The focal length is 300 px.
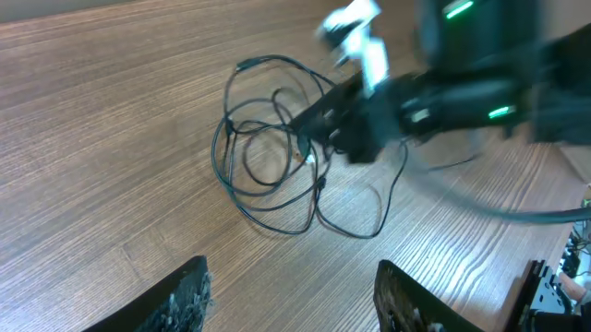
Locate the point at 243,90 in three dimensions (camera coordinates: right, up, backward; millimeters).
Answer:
(-76, 110, -434)

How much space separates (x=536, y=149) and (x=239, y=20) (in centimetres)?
76.9

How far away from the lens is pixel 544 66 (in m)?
0.205

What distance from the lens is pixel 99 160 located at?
0.325m

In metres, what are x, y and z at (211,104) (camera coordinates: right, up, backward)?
(-0.115, 0.084, -0.405)

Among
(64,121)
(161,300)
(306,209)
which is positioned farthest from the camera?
(306,209)

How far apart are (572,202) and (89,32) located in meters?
1.040

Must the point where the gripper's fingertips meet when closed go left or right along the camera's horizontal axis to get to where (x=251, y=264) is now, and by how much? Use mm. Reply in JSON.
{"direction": "left", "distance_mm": 52}

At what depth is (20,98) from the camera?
314mm

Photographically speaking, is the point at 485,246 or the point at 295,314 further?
the point at 485,246

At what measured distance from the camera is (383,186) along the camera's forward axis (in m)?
0.486

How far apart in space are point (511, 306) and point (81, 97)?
0.724 m

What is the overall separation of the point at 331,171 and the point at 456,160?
0.982 ft

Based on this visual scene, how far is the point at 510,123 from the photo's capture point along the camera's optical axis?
0.228m

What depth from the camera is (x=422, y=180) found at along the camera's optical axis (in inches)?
20.81

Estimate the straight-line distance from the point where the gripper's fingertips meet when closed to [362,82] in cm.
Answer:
21.5

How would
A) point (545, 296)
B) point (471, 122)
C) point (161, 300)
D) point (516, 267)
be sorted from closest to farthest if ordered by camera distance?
1. point (161, 300)
2. point (471, 122)
3. point (545, 296)
4. point (516, 267)

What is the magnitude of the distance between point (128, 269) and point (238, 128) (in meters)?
0.212

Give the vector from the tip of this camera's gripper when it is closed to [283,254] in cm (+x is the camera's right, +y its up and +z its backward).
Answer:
(-1.4, -7.6, -28.2)

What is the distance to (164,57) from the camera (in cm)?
39.9

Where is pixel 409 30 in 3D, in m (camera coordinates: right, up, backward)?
(0.261, 0.312, -0.682)

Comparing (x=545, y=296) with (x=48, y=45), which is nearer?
(x=48, y=45)

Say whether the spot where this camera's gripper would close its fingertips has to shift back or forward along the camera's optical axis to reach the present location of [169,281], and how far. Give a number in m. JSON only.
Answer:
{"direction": "back", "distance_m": 0.022}

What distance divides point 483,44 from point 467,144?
1.594 ft

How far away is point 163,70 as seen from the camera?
0.393 m

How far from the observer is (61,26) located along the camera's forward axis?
0.356 metres

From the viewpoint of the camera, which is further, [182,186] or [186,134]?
[186,134]
